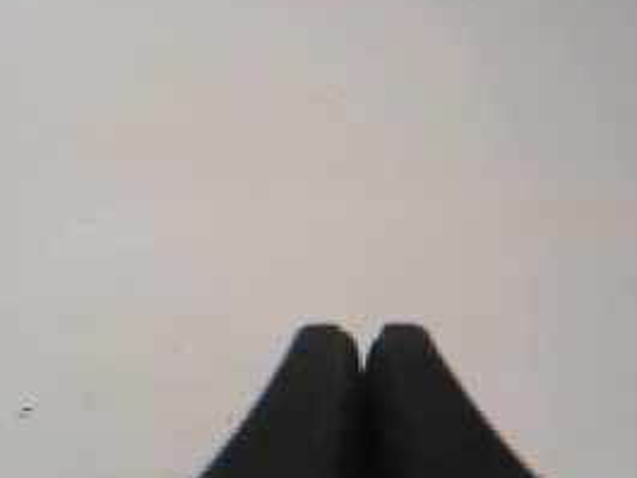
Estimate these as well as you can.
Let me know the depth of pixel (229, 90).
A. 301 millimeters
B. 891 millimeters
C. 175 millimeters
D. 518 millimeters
D.
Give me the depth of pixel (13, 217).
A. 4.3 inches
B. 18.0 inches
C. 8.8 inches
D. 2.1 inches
B.
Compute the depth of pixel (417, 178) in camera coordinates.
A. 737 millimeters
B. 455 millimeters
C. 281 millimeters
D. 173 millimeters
B.
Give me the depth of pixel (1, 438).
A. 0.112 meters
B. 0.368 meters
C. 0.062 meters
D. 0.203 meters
B.
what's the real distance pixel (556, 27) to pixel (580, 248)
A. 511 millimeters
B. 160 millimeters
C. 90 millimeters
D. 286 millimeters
B.
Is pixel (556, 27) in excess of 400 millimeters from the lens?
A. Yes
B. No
A.
